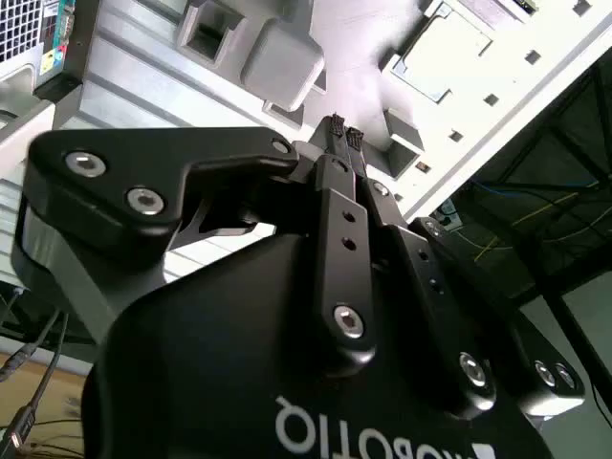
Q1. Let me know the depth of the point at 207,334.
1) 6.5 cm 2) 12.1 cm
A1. 1

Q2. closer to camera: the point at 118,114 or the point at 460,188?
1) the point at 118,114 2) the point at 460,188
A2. 1

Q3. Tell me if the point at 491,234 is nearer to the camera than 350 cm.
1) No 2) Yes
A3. 2

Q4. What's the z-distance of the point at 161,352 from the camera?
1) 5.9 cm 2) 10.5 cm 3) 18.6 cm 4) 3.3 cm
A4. 1

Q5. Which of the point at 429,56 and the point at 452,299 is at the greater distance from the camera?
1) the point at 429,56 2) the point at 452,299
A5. 1

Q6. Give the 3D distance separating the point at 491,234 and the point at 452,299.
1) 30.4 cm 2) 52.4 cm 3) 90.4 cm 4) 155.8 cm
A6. 4

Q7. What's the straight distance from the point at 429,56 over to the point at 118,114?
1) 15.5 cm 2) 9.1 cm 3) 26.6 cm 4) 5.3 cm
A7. 3

